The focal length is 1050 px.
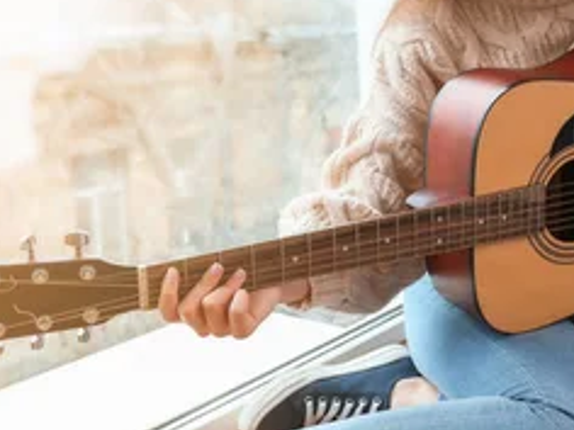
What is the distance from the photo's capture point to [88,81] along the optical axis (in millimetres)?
1263

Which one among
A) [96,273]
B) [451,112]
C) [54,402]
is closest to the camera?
[96,273]

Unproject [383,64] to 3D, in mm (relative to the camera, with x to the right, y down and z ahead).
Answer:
(111, -174, 1190)

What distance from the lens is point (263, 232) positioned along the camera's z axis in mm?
1561

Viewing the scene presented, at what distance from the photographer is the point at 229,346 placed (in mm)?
1549

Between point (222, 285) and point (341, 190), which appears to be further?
point (341, 190)

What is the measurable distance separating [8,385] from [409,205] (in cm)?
52

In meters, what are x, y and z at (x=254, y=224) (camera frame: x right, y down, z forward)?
(-0.05, 0.01, 1.54)

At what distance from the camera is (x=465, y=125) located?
1.04 m

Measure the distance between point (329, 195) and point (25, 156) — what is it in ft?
1.20

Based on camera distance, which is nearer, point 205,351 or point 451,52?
point 451,52

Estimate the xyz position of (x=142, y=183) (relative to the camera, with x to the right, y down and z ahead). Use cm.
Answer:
(-18, -4, 135)

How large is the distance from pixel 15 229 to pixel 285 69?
0.51 meters

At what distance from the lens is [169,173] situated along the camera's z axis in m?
1.38

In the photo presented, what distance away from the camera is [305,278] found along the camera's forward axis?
0.95 meters

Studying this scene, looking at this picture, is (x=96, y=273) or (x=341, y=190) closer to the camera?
(x=96, y=273)

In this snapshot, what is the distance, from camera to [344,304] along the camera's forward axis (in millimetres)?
1123

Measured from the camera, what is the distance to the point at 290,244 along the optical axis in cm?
93

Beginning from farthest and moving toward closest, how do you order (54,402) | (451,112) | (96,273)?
1. (54,402)
2. (451,112)
3. (96,273)

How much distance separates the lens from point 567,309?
112cm

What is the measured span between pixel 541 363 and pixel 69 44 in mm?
646

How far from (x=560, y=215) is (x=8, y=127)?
61 cm

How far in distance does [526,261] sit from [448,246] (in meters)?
0.10
